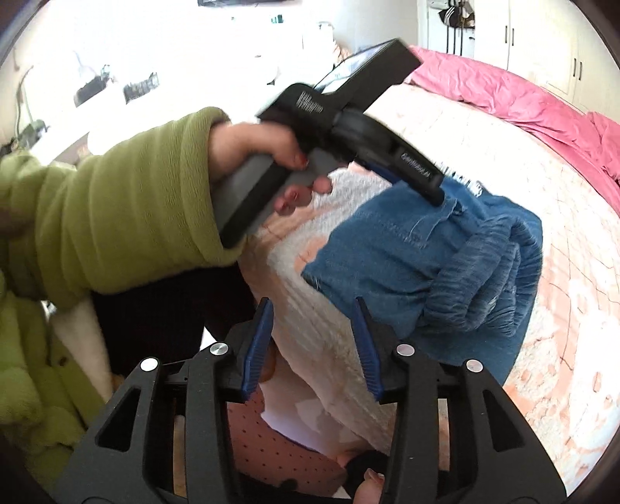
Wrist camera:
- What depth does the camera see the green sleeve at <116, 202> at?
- Close to 12.2 cm.
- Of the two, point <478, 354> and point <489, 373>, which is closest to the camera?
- Should be point <489, 373>.
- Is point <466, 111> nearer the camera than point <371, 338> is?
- Nope.
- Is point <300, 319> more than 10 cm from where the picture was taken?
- Yep.
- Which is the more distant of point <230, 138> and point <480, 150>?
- Point <480, 150> is further.
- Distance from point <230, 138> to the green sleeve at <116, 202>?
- Roughly 9.1 cm.
